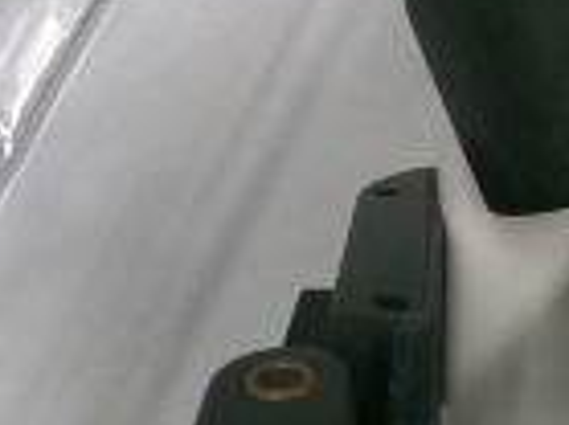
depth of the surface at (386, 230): 10 cm
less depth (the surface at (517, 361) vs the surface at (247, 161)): the surface at (517, 361)
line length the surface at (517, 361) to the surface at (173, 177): 10 cm
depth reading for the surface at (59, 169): 18 cm
